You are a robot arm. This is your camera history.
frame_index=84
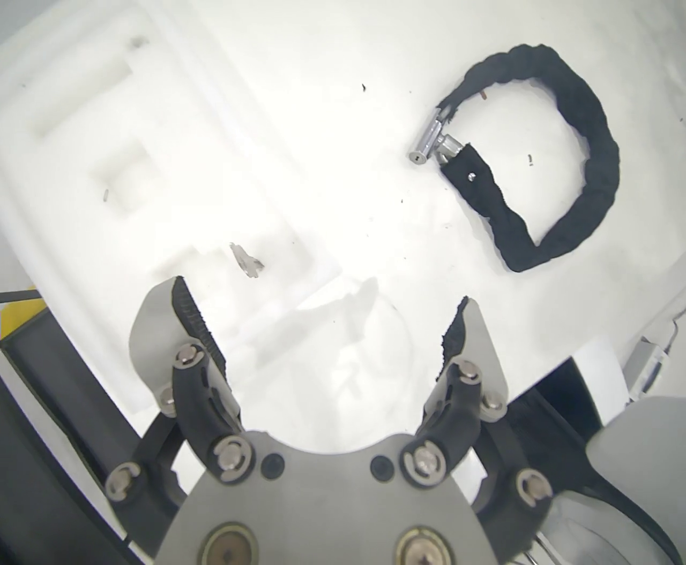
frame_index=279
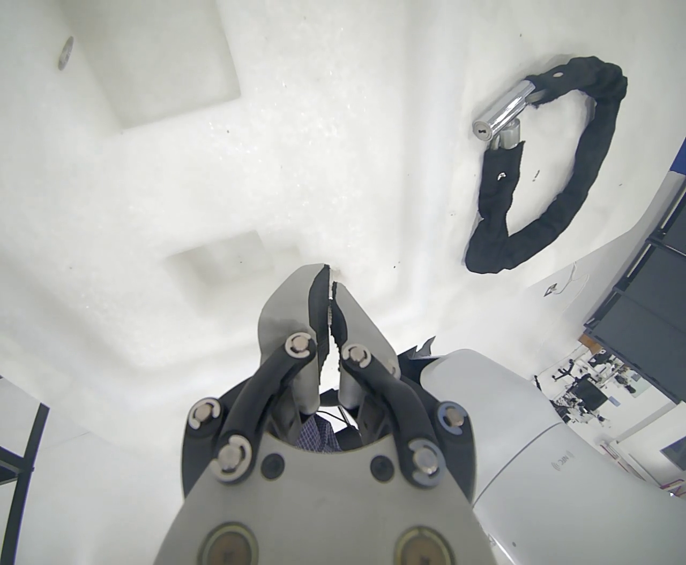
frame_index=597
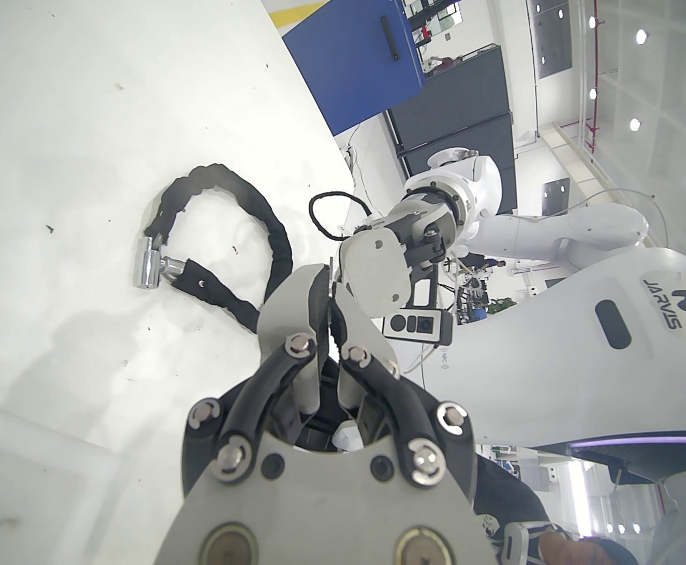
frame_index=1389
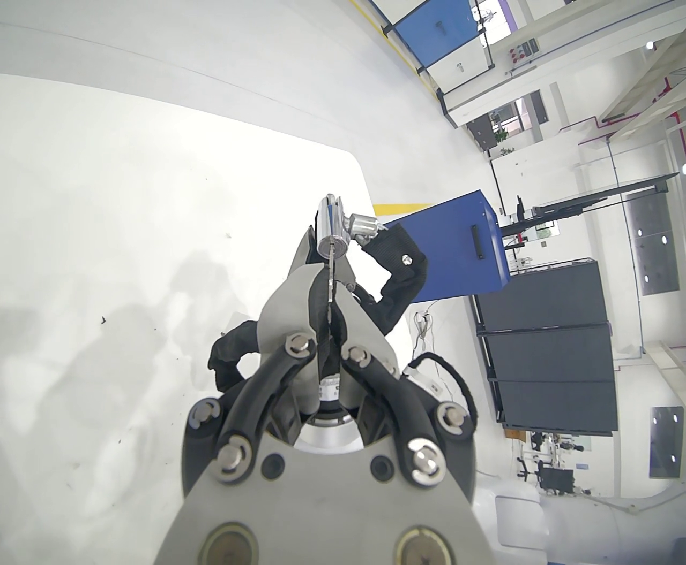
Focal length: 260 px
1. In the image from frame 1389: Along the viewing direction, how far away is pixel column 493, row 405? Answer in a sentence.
That's 4033 mm.
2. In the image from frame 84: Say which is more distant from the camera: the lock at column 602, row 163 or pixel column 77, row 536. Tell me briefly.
Pixel column 77, row 536.
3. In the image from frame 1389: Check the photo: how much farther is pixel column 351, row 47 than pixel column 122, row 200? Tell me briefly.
2078 mm behind.
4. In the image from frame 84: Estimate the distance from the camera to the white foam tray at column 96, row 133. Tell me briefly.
About 188 mm.
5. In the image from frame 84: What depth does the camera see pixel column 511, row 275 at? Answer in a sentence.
The depth is 256 mm.
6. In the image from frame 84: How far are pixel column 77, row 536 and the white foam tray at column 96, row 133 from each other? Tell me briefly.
Around 728 mm, point to point.
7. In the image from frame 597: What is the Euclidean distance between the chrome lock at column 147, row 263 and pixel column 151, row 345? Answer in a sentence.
They're about 79 mm apart.
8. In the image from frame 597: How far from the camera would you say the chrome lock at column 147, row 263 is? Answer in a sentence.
The depth is 234 mm.
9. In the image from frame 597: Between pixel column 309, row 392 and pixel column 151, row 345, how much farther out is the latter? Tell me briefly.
About 143 mm.
